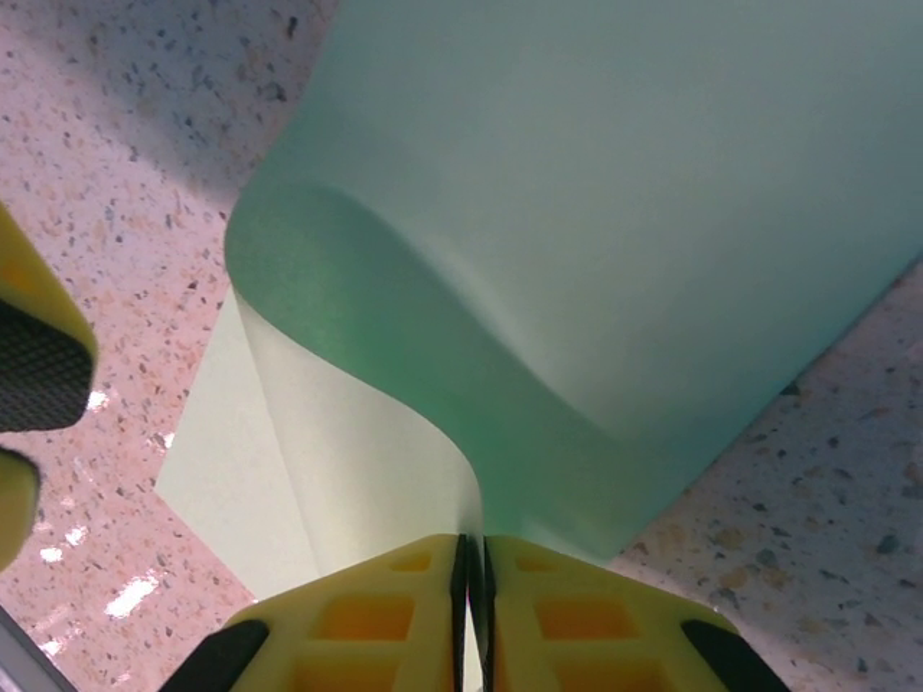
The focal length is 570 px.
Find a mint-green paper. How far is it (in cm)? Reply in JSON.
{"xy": [579, 224], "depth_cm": 8.9}
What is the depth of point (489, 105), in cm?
9.0
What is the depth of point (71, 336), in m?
0.074
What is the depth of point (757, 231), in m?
0.078
